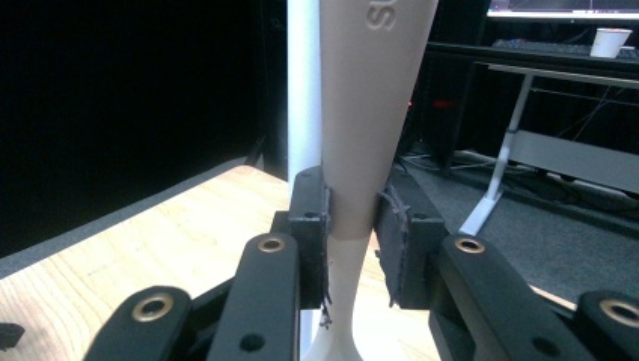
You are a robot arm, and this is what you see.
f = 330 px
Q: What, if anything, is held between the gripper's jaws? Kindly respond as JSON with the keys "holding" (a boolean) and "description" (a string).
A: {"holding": true, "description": "a pale, smooth, elongated object that narrows toward the jaws, with raised lettering near the top"}
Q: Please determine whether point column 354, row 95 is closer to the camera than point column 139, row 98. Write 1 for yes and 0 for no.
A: 1
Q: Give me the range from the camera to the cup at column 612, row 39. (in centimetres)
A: About 87.3 centimetres.
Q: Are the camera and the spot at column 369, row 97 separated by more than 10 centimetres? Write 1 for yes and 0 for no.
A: 0
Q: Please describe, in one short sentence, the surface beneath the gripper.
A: It is a light wooden surface with visible grain.
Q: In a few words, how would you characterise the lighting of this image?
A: Uneven, with a bright foreground and dark background.
